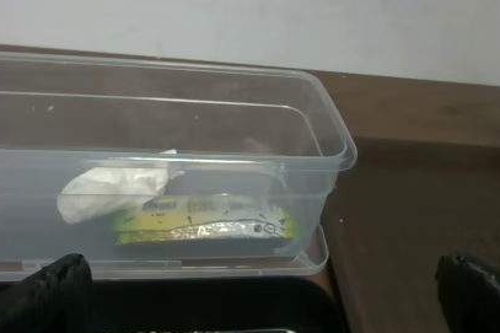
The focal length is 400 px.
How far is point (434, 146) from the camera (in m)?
0.461
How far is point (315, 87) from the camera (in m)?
0.326
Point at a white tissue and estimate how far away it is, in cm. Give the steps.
Pixel: (108, 189)
Opposite edges: (58, 203), (169, 171)
Size in the image = sqrt((169 - 58)^2 + (203 - 171)^2) = 116 px
True size: about 7.4 cm
Depth = focal length * true size / size in the image = 400 * 7.4 / 116 = 25.5 cm
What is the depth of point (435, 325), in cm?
27.1
